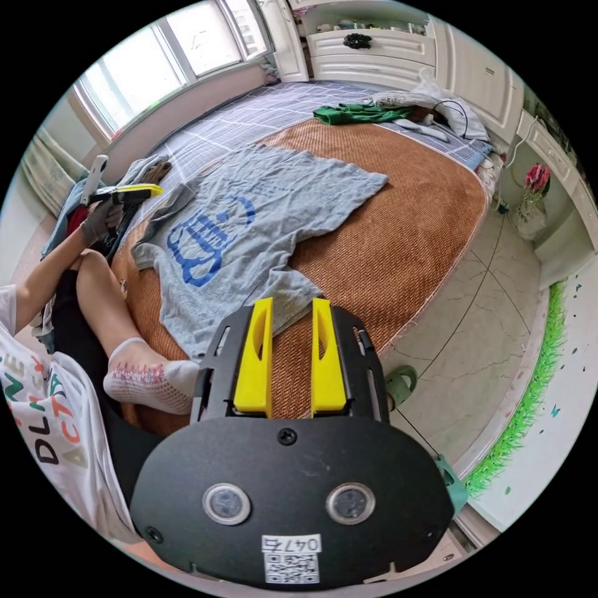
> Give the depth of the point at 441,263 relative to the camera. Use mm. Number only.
269
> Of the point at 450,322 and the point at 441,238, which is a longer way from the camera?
point at 450,322
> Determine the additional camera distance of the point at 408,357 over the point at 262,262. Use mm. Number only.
476
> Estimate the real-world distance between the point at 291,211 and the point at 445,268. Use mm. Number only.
339
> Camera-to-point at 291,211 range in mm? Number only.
343
